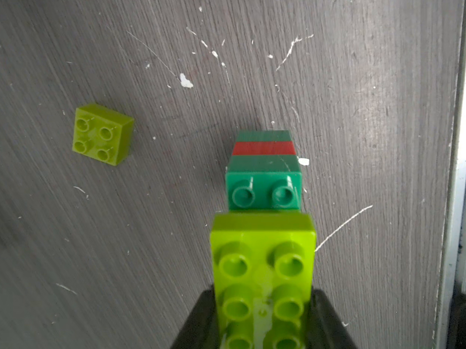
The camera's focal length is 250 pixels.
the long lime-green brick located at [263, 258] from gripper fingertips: 1.2 inches.
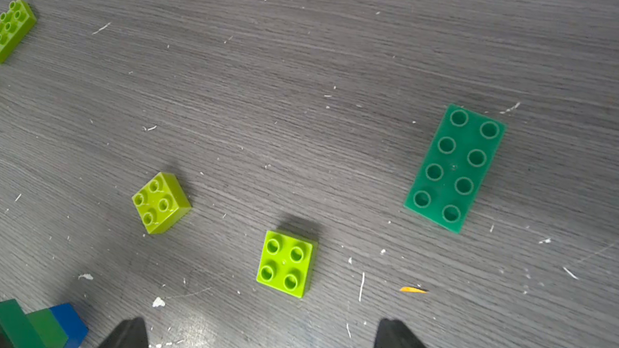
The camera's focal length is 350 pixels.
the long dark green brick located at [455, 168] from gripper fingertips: 6.0 inches.
